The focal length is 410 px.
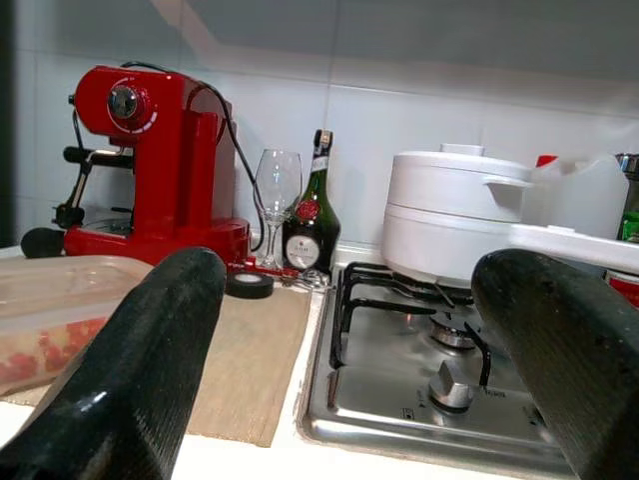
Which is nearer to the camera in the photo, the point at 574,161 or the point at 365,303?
the point at 365,303

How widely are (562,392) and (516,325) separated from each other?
16 mm

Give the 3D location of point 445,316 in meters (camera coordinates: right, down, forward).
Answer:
(0.138, 0.089, 0.447)

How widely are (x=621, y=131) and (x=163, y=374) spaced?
2.977 feet

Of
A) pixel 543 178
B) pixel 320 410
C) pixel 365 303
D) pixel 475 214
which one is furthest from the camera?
pixel 543 178

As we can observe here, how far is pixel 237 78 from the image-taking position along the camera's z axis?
0.759 meters

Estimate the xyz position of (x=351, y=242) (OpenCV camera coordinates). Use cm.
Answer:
(6.0, 1.3, 77.6)

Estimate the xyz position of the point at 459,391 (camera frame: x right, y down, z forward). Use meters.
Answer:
(0.099, 0.111, 0.287)

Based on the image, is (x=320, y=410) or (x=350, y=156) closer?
(x=320, y=410)

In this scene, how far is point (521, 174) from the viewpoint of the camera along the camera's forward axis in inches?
20.39

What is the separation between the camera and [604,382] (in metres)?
0.063

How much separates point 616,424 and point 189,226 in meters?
0.594

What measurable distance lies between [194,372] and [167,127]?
0.548 m

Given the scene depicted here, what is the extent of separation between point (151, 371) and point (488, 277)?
75 millimetres

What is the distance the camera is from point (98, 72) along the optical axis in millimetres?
567

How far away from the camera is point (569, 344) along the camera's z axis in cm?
7.0

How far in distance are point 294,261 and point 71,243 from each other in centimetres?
33.4

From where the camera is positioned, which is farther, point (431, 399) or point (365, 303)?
point (365, 303)

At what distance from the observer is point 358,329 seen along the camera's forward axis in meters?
0.427

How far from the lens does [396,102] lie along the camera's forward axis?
2.437 ft

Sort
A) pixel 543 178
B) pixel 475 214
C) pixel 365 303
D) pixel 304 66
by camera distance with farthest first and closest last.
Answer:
pixel 304 66 > pixel 543 178 > pixel 475 214 > pixel 365 303

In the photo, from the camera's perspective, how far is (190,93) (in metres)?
0.571

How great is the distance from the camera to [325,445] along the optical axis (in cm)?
25.7
